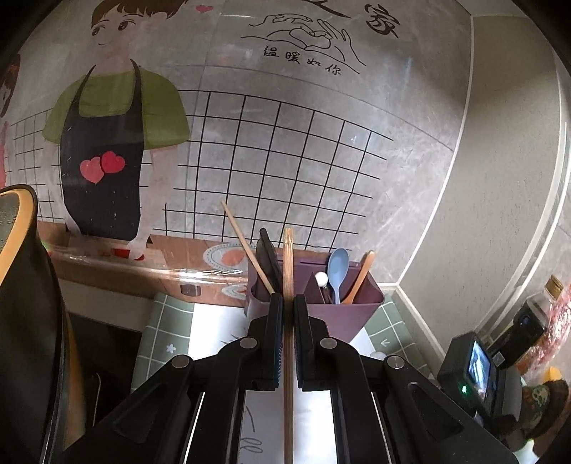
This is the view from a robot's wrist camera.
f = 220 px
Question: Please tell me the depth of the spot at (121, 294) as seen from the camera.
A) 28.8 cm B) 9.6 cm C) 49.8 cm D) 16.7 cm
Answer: A

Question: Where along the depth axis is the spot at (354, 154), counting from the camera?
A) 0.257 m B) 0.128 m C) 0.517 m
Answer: A

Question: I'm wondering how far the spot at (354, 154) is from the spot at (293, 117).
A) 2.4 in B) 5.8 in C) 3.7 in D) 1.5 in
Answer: C

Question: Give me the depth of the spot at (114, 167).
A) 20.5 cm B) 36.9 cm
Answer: A

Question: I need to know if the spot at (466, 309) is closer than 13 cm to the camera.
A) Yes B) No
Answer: B

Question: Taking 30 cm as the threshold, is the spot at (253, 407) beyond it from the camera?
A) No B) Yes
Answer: A

